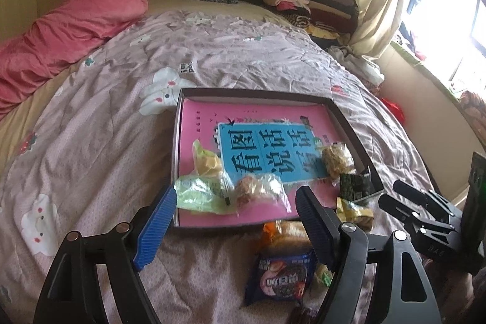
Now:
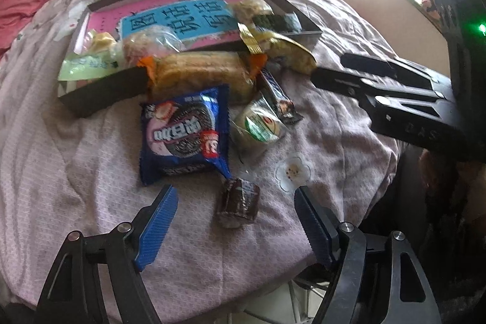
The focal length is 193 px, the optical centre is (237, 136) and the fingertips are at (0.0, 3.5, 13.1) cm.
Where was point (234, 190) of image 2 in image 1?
[304, 314]
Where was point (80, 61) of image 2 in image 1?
[191, 186]
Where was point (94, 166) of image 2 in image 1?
[212, 293]
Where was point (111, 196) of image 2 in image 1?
[222, 313]
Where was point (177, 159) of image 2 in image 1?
[277, 297]
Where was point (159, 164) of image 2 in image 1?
[263, 297]
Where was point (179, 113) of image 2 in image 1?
[286, 270]
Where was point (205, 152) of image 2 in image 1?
[297, 295]
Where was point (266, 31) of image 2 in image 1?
[352, 205]
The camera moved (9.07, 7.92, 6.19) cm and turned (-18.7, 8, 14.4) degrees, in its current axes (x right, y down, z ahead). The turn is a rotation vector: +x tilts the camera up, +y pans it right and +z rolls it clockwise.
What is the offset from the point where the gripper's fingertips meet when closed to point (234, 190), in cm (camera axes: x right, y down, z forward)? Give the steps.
Same point in image 1: (304, 314)
Lens distortion: too large to triangulate
Depth ≈ 12.8 cm
Right of the camera = (x - centre x) · depth / focal length = (234 - 237) · 12.8 / 193 = -0.2 cm
Down from the camera = (y - centre y) · depth / focal length = (190 - 136) · 12.8 / 193 = 3.6 cm
From the fingertips = (right, down, depth) - fingertips = (-0.2, 3.6, 12.8) - (0.0, 3.5, 13.1) = (-0.2, 0.1, -0.3) cm
Between the fingers? yes
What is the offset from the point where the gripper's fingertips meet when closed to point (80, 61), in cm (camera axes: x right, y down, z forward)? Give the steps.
Same point in image 1: (191, 186)
Lens distortion: too large to triangulate
Depth ≈ 13.7 cm
Right of the camera ≈ -16.2 cm
Down from the camera ≈ -7.7 cm
From the fingertips = (right, down, depth) - fingertips = (-16.2, -7.7, 13.7) - (0.0, 3.5, 13.1) = (-16.2, -11.2, 0.6) cm
Between the fingers? no
